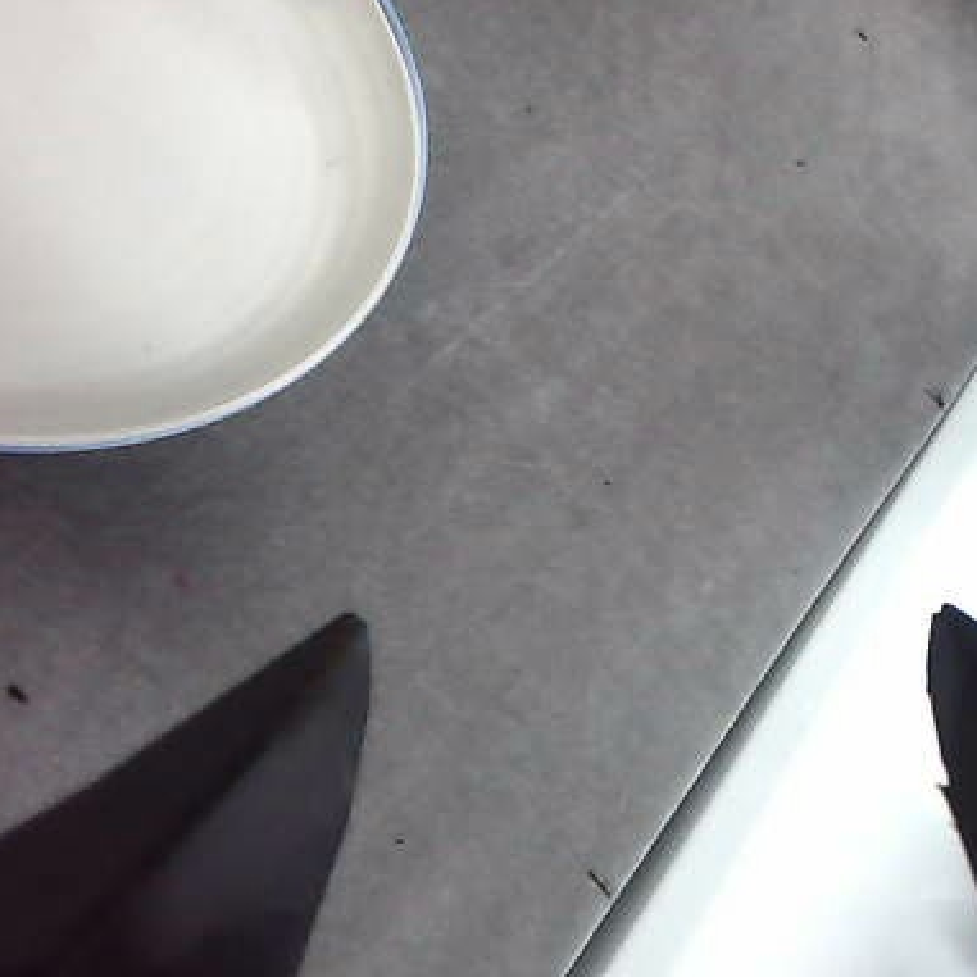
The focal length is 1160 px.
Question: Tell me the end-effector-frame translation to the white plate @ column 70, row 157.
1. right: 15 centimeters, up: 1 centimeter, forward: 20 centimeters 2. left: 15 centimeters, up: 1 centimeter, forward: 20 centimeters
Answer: 2

